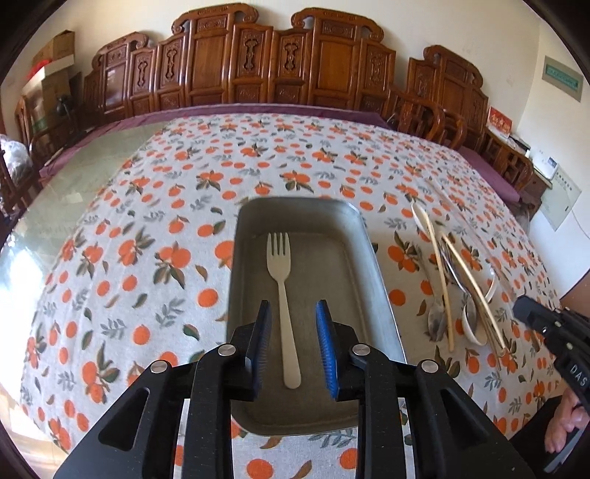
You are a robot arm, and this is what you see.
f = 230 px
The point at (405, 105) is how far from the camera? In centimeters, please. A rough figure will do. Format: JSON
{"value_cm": 84}
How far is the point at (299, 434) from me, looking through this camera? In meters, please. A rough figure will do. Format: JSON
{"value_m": 0.10}
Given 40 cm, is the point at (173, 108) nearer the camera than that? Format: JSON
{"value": false}
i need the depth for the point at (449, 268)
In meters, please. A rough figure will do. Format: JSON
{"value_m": 0.26}
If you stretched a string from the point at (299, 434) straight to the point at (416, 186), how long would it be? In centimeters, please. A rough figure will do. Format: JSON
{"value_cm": 44}
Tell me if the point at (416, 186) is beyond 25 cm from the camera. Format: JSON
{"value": true}
